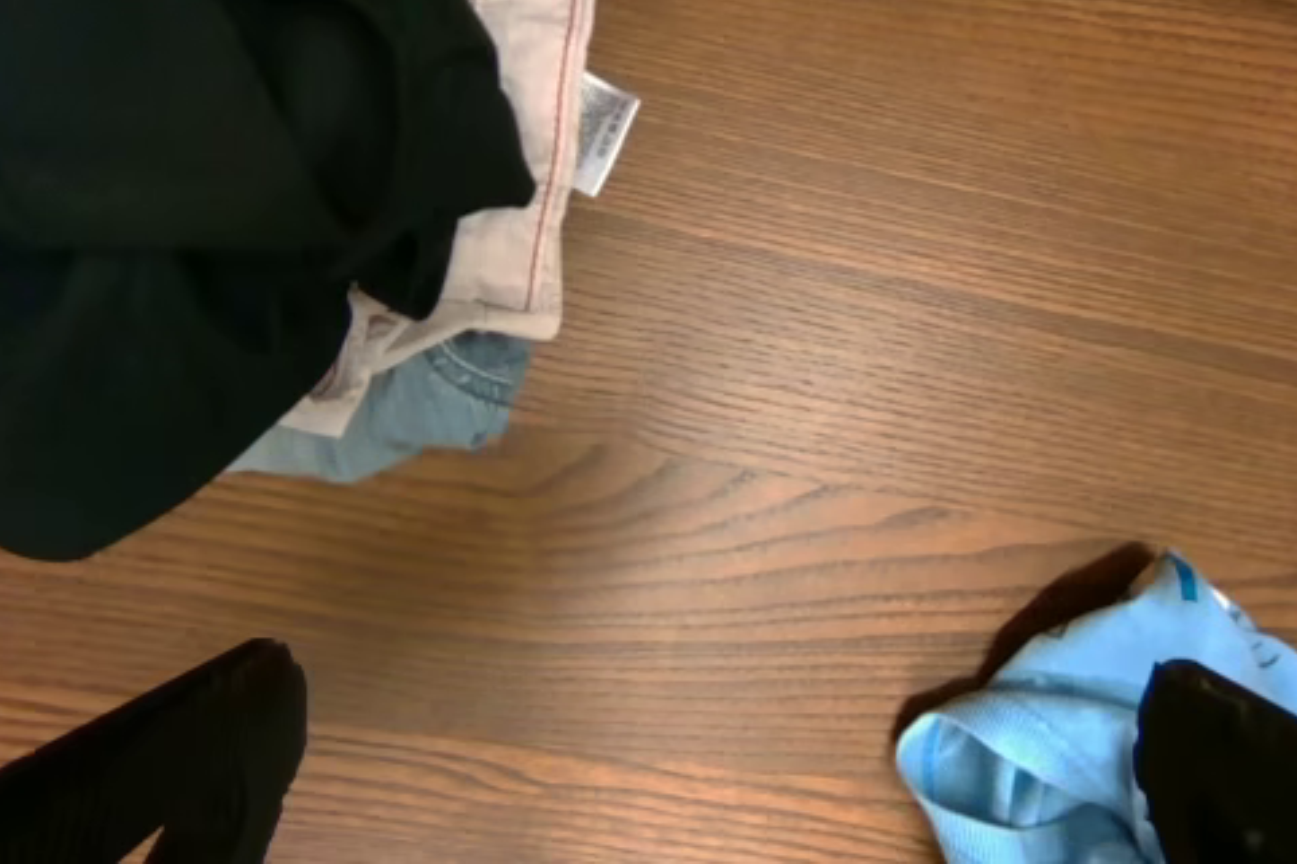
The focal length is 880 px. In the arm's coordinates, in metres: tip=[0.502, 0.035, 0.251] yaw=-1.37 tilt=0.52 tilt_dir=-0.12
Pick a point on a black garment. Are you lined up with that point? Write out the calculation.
Black garment: at (108, 195)
Spot straight below the gripper: (605, 490)
Offset right in the image ≈ -0.114 m
Offset up in the image ≈ 0.077 m
Image right, in the arm's axes = (cos(yaw), sin(yaw)) = (cos(-1.37), sin(-1.37)) = (0.199, -0.980)
Image up, in the arm's axes = (-sin(yaw), cos(yaw)) = (0.980, 0.199)
Move = offset right × image right + offset up × image up = -0.114 × (0.199, -0.980) + 0.077 × (0.980, 0.199) = (0.053, 0.127) m
New position = tip + move = (0.502, 0.035) + (0.053, 0.127) = (0.555, 0.162) m
Distance to move = √(0.053² + 0.127²) = 0.138 m
Lined up (within 0.02 m)? 0.138 ≥ 0.02, so no
